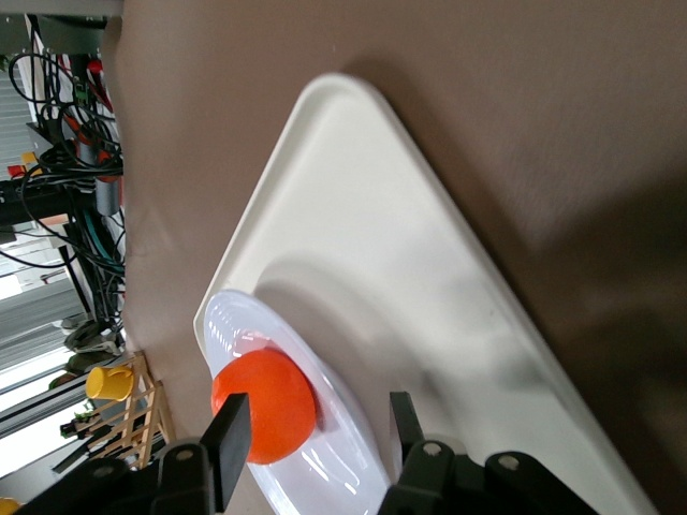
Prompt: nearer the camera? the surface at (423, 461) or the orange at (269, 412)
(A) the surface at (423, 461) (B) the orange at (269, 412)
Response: (A)

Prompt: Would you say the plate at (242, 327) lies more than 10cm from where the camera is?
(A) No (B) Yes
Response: (B)

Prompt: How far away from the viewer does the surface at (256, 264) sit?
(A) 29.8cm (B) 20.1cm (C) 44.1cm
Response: (A)

